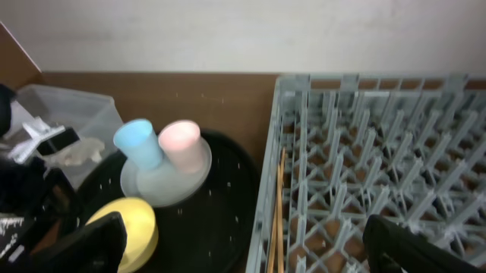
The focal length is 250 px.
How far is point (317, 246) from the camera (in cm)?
36.4
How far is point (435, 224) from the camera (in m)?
0.357
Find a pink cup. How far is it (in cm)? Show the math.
Position in the image: (179, 136)
Opposite edges: (176, 120), (184, 172)
Span in the image = sqrt((184 - 176)^2 + (172 - 120)^2) = 53 px
Actual span: about 10.2 cm
Distance = focal length * actual span / span in the image = 250 * 10.2 / 53 = 48.1 cm
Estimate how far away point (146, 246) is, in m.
0.361
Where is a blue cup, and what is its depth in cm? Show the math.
Position in the image: (135, 140)
Opposite edges: (128, 123), (147, 169)
Span in the image = sqrt((147 - 128)^2 + (169 - 123)^2) = 50 px
Actual span: about 10.1 cm
Distance = focal length * actual span / span in the image = 250 * 10.1 / 50 = 50.5 cm
